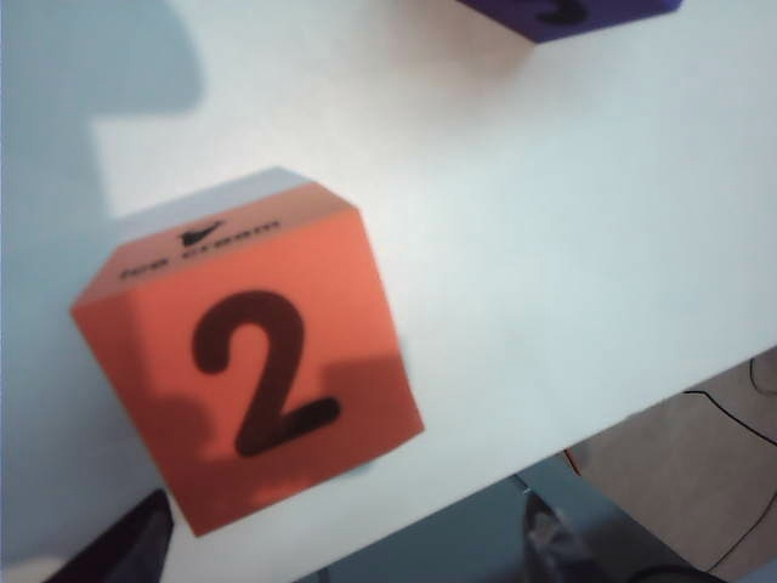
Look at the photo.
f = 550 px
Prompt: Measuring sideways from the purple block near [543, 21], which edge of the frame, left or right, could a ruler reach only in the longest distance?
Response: left

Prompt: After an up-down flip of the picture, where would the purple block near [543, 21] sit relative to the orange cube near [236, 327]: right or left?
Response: right

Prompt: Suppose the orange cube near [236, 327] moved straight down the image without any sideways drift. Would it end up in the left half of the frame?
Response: yes

